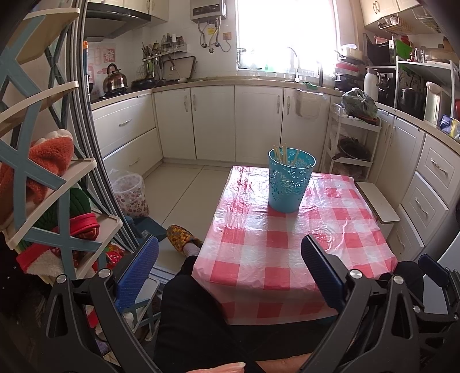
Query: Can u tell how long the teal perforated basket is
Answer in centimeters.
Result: Somewhere around 19.9 cm.
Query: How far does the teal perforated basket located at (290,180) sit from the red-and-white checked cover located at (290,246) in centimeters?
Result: I get 16.5 cm.
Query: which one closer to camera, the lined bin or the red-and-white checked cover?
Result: The closer one is the red-and-white checked cover.
